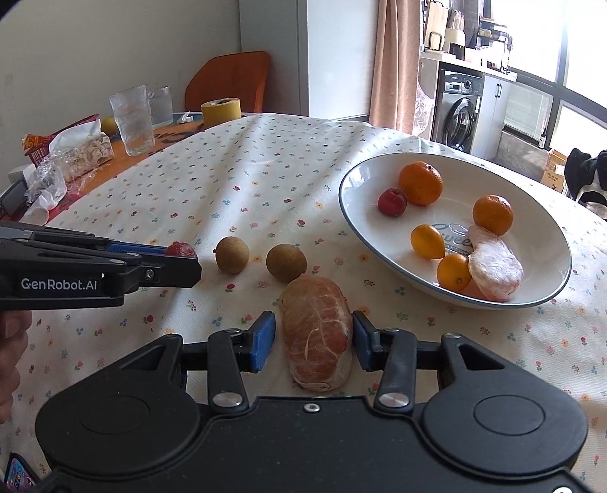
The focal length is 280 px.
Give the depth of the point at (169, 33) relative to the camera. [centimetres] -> 87.5
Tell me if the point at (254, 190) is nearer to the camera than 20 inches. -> Yes
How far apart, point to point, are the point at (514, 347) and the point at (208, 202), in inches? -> 11.7
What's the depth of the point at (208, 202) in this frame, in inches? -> 10.8
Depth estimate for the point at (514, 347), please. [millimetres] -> 146
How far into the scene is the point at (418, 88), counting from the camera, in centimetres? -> 113.5
